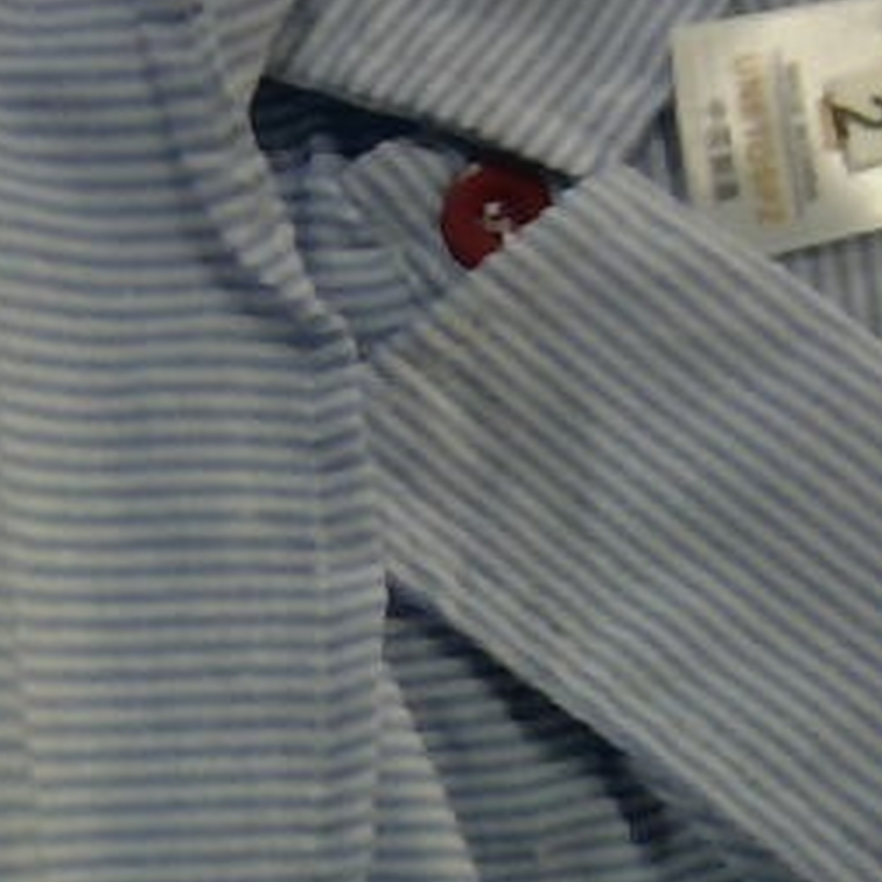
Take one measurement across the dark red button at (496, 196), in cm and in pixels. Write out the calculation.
Real size ≈ 1.2 cm
Endpoints: (444, 241), (529, 168)
Size in pixels = √((529 − 444)² + (241 − 168)²) = 112 px
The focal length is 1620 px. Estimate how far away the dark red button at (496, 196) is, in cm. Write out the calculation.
Distance from the camera = focal length × real size / size in pixels = 1620 × 1.2 / 112 = 17.4 cm
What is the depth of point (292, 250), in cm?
16.1
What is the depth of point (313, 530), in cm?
16.2
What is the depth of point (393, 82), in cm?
17.2
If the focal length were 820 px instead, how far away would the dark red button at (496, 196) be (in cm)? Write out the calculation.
Distance from the camera = focal length × real size / size in pixels = 820 × 1.2 / 112 = 8.8 cm
